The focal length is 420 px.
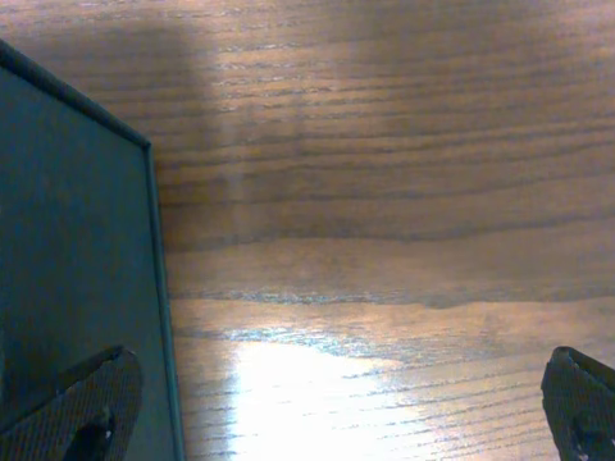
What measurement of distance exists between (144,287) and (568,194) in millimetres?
161

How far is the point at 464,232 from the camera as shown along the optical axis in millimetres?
157

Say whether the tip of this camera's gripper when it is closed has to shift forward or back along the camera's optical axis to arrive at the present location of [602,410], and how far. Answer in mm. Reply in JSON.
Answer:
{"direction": "back", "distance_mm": 23}

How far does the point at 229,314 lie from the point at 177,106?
83 mm

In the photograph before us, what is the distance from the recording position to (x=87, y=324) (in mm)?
108

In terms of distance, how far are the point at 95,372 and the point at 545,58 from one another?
0.19m

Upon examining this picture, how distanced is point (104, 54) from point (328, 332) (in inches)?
5.51

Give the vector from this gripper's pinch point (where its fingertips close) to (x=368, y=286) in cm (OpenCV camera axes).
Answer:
(1.6, -1.3, 6.3)

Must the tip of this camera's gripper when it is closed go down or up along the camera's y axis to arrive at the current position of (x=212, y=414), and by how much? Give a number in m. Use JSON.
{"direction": "down", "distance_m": 0.034}

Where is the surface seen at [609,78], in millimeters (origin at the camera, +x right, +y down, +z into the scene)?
(123, -62, 159)

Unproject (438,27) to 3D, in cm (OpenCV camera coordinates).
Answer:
(5.3, -8.2, 16.4)

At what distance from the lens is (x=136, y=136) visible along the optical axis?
0.15 meters

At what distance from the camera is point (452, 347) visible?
0.506 ft

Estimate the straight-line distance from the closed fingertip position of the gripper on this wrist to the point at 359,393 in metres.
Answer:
0.07

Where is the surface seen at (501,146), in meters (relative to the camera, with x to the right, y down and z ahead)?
(0.077, -0.033, 0.159)

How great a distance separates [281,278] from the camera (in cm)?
15.9

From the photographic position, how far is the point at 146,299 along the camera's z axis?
142mm

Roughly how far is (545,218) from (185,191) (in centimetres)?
14.1

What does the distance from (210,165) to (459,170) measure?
0.318 ft

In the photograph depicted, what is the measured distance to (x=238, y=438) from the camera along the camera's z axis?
15.6 centimetres

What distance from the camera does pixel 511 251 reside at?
15.6 cm

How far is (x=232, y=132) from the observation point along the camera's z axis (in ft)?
0.54
